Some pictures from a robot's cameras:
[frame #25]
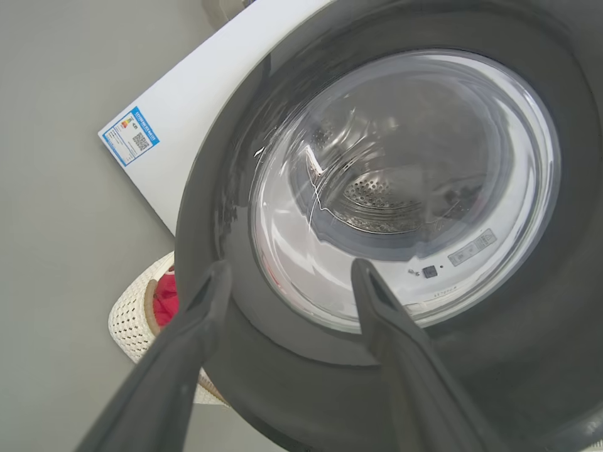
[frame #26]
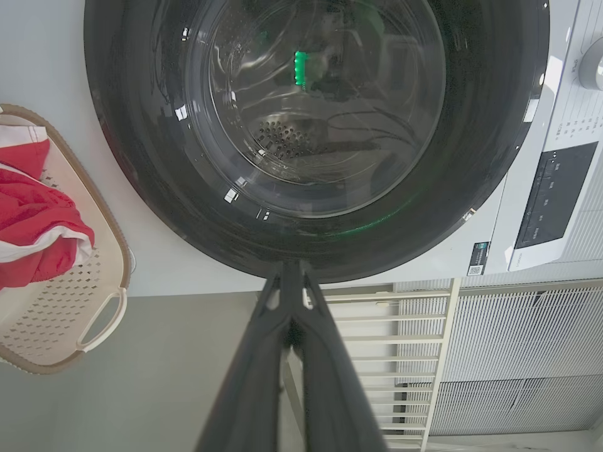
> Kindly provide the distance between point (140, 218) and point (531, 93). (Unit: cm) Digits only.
53.2
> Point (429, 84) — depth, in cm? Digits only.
37.0
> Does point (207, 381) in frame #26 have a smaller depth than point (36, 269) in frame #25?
No.
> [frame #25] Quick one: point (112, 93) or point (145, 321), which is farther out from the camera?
point (112, 93)
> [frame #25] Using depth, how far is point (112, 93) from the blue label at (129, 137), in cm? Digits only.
13.7
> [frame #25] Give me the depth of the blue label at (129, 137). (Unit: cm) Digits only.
53.3
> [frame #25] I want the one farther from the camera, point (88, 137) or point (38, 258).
point (88, 137)
